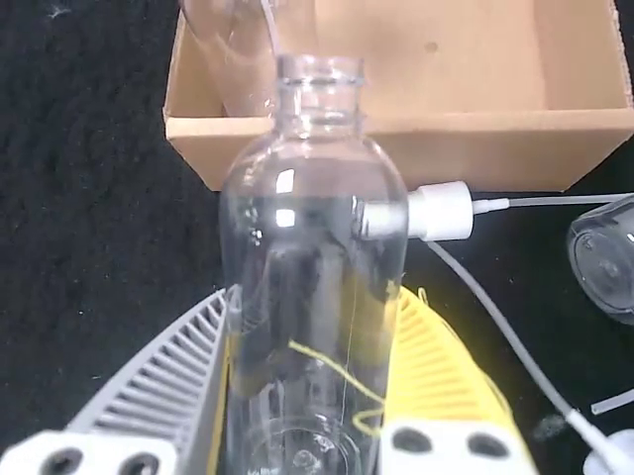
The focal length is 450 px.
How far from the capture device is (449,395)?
0.088 meters

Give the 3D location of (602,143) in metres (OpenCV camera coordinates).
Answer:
(0.102, -0.030, 0.154)

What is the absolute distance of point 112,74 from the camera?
257 mm

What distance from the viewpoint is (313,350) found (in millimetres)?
93

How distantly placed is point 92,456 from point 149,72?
0.756ft

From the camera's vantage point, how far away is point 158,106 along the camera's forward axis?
24.6 cm

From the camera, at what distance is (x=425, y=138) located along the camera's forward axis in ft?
0.511

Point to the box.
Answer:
[396, 135]

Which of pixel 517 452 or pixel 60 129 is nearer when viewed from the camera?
pixel 517 452

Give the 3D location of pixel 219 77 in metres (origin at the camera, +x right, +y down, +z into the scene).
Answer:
(-0.038, -0.068, 0.198)

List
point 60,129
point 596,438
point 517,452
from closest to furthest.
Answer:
1. point 517,452
2. point 596,438
3. point 60,129

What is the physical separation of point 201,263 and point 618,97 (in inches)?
7.00

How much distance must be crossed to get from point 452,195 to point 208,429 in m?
0.135

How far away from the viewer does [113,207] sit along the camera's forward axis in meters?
0.229

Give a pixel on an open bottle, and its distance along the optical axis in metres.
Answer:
(311, 219), 0.088 metres

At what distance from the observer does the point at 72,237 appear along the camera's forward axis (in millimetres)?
225

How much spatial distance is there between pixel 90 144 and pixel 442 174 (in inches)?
7.20

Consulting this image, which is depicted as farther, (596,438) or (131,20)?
(131,20)

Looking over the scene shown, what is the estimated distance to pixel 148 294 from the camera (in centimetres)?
21.0
